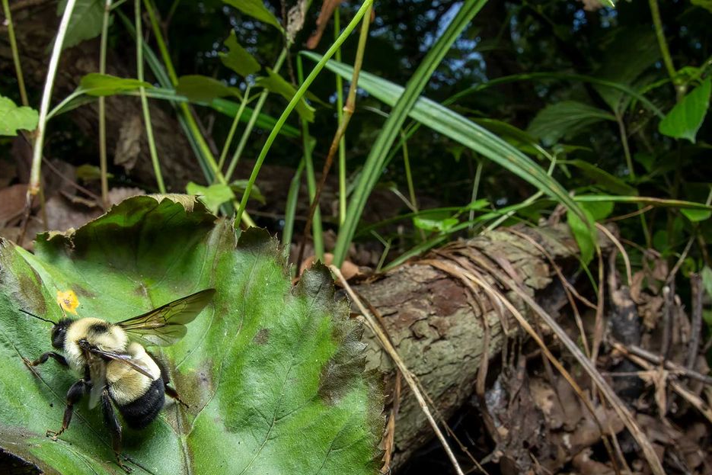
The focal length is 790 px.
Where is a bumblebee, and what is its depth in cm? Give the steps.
Pixel: (121, 363)
Endpoints: (46, 433), (212, 290)
Size in pixels = √((212 − 46)² + (433 − 290)²) = 219 px
Actual size ≈ 2.9 cm
Depth = focal length × actual size / size in pixels = 790 × 2.9 / 219 = 10.5 cm
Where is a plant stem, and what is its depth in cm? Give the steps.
Pixel: (340, 117)
Endpoints: (336, 7), (342, 223)
Size in pixels = √((342 − 336)² + (223 − 7)²) = 216 px
Actual size ≈ 5.0 cm
Depth = focal length × actual size / size in pixels = 790 × 5.0 / 216 = 18.3 cm
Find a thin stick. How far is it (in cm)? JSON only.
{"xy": [425, 409], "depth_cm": 11.9}
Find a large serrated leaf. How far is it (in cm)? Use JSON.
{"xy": [228, 376], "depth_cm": 11.1}
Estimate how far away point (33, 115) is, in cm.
14.6
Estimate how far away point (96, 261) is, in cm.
12.0
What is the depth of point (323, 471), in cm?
10.3
